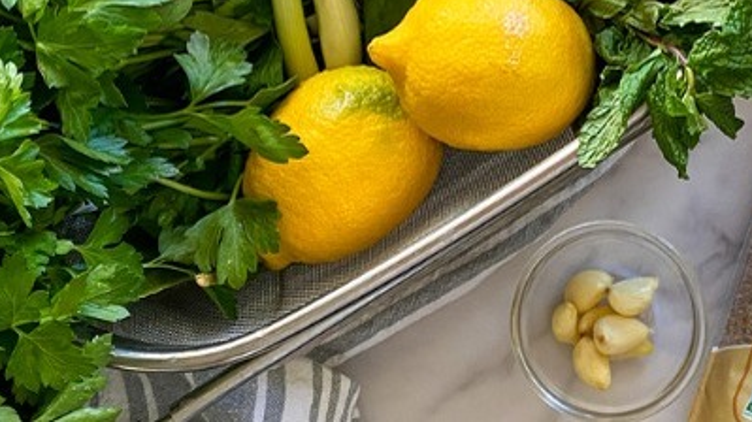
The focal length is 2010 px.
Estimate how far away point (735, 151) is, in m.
0.760
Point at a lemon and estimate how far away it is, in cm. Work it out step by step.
Location: (489, 63)
Edge pixels: (370, 51), (592, 74)
Size in the image = √((592 − 370)² + (74 − 51)²) = 223 px
True size ≈ 7.1 cm
Depth = focal length × true size / size in the image = 2010 × 7.1 / 223 = 64.0 cm
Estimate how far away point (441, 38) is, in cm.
63.5
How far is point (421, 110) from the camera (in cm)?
64.4
